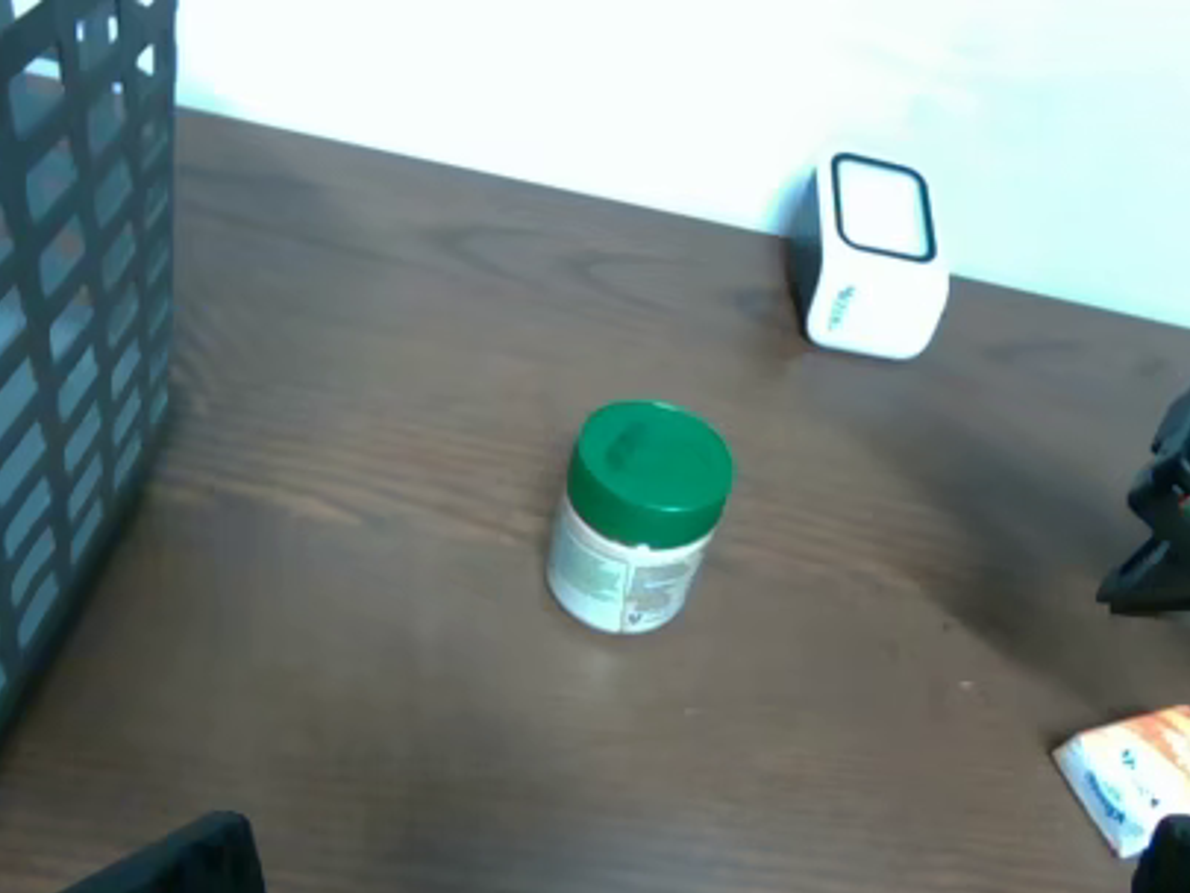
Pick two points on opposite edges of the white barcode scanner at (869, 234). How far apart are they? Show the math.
Real span ≈ 13.4 cm
Endpoints: (869, 157), (869, 353)
Span in pixels = 353 - 157 = 196 px
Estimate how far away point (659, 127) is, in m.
0.654
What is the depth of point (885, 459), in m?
0.568
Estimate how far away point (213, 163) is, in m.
0.586
